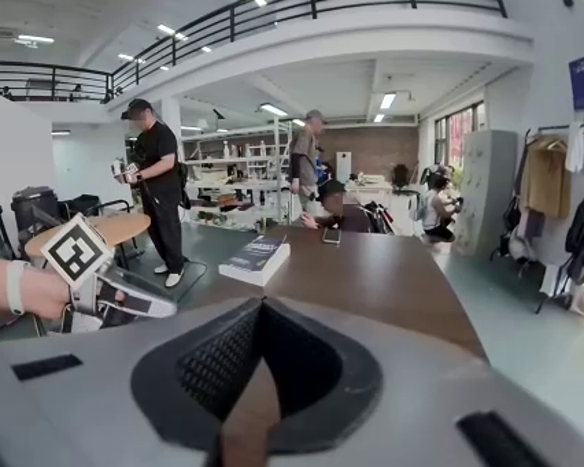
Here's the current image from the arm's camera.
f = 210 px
Prompt: Compared with the surface at <384, 159>, is the surface at <272, 390> farther from the camera?
Response: no

Prompt: Compared with the surface at <236, 70>, is the surface at <207, 238> farther from the camera?
Response: yes

Prompt: Compared with the surface at <251, 236>, is the surface at <439, 151> farther from the camera?
Response: yes

Prompt: Roughly how far is the surface at <272, 390> from the surface at <236, 70> in the actual scene in cm?
Response: 320

Prompt: Depth estimate for the surface at <162, 184>, please. In cm, please.
Response: 156

Prompt: Let me check the distance from the surface at <162, 184> to the surface at <384, 159>. In cm, please.
Response: 660

